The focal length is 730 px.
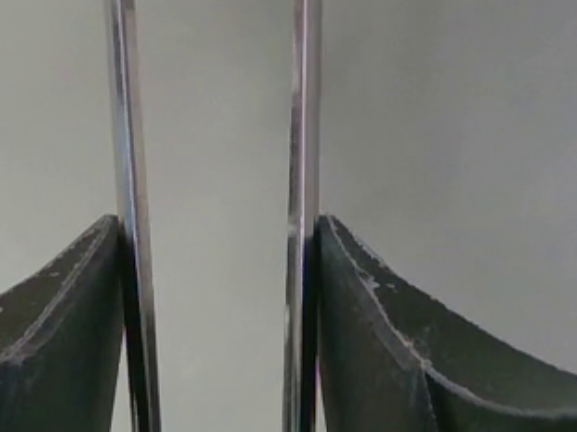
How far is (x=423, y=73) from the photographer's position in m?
0.206

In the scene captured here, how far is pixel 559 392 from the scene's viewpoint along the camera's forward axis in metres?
0.070

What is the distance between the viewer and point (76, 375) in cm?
9.6

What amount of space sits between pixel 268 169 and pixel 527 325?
0.299ft

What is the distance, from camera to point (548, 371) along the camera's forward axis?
0.080 metres

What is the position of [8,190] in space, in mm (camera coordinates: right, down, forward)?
(-93, -9, 237)

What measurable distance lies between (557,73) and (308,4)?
71 mm

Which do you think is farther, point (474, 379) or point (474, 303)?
point (474, 303)

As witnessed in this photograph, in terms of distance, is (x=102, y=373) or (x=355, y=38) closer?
(x=102, y=373)

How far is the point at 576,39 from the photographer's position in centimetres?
19.8

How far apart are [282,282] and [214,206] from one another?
0.107 ft

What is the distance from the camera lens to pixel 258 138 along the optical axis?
219 mm

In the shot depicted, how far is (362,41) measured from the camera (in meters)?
0.205

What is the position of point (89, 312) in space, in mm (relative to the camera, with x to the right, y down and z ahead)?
(-28, 14, 104)

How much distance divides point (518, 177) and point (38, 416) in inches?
6.60

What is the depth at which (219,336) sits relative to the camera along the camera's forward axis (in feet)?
0.804

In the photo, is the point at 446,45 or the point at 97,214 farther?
the point at 97,214

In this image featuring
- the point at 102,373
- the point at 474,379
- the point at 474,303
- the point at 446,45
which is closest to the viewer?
the point at 474,379

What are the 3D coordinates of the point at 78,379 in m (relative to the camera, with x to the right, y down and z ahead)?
(-0.027, 0.021, 0.096)

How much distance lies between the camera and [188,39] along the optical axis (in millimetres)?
211

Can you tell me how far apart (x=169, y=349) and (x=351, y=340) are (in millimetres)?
156

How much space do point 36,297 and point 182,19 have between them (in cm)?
13.2

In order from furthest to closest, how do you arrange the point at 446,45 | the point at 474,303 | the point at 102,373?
the point at 474,303, the point at 446,45, the point at 102,373
